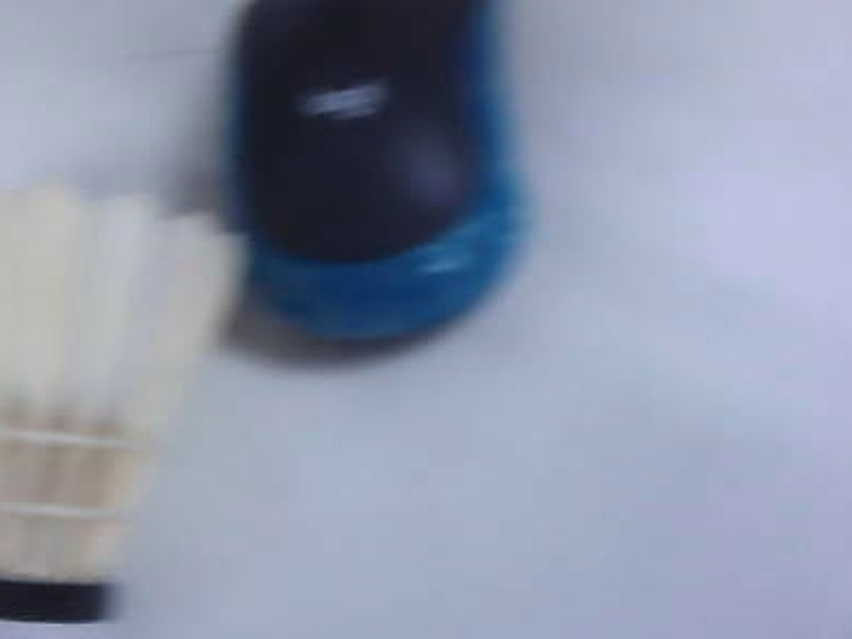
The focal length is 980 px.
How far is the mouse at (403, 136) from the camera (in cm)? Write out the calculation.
True size ≈ 5.2 cm
Edges: (229, 156), (512, 125)
Size in pixels = √((512 − 229)² + (156 − 125)²) = 285 px
Depth = focal length × true size / size in pixels = 980 × 5.2 / 285 = 17.9 cm
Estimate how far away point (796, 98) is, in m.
0.194
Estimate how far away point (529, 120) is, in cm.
20.7
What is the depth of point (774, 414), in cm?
16.6
